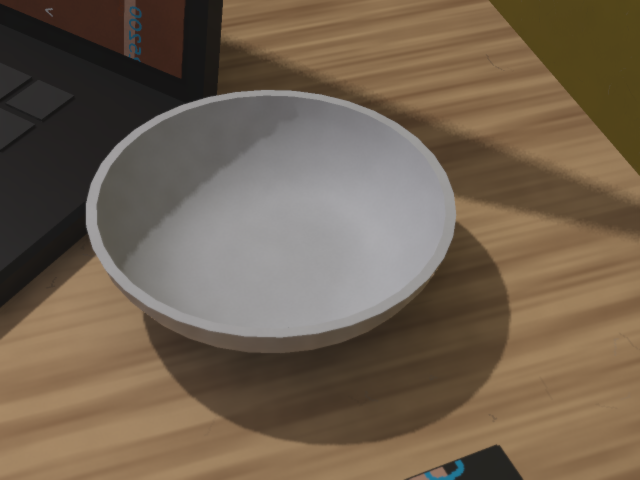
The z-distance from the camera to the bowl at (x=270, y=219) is 35.1 centimetres.
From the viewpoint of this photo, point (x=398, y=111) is 40.0 centimetres away.
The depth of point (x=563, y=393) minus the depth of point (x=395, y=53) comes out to -11.7 centimetres.
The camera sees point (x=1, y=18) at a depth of 41.0 centimetres.
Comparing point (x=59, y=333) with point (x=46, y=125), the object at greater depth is point (x=46, y=125).
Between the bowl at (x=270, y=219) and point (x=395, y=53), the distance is 10.8 centimetres.
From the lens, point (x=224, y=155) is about 35.9 centimetres away.
